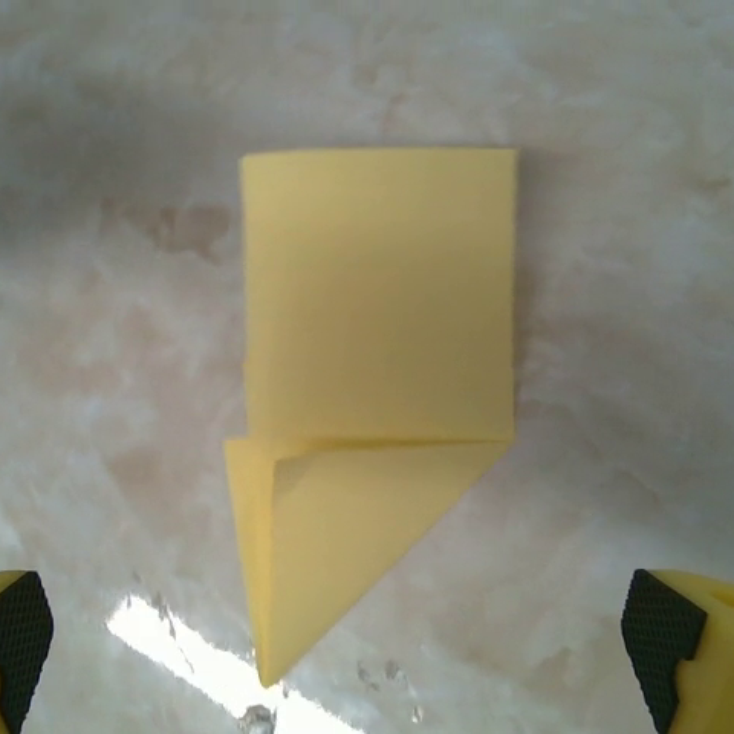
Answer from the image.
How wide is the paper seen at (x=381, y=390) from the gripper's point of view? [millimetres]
about 98 mm
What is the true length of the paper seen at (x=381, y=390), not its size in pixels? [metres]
about 0.158 m
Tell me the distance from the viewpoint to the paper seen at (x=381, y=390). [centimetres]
about 21.8 cm
